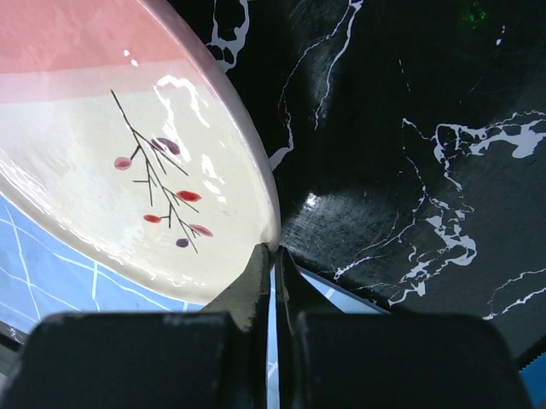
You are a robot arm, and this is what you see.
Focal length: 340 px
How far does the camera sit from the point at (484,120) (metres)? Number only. 0.122
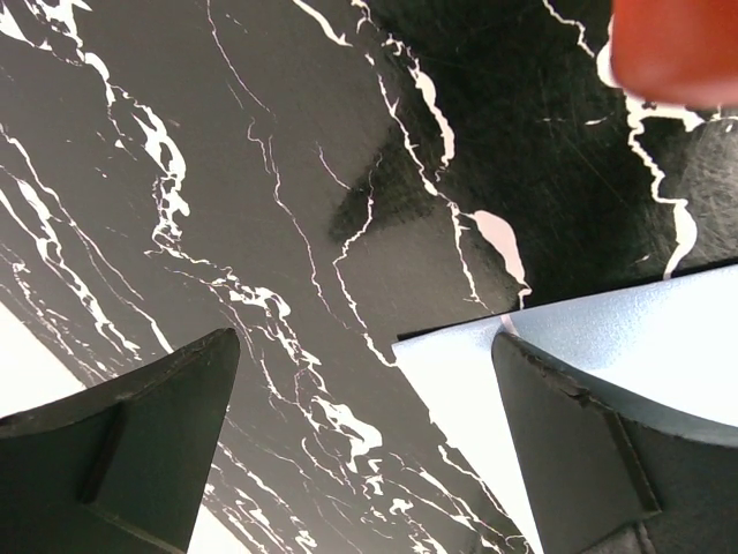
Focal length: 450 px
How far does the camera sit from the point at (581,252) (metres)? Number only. 0.123
